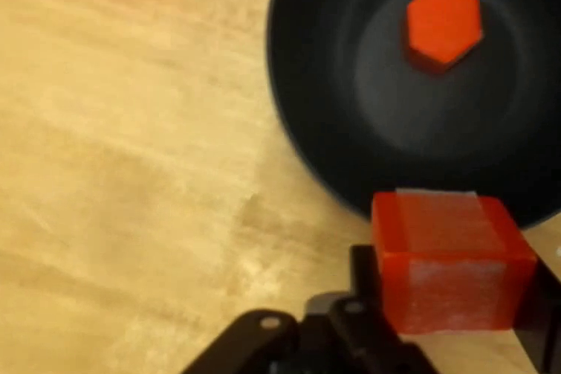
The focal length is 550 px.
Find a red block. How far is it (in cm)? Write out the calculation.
Position in the image: (454, 263)
Edge pixels: (378, 264), (537, 256)
Size in the image = √((537 − 378)² + (264 − 256)²) = 159 px
Physical size ≈ 4.4 cm
Depth = focal length × physical size / size in the image = 550 × 4.4 / 159 = 15.2 cm
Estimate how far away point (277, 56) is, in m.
0.243
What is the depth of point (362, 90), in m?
0.300
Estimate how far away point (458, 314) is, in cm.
15.3
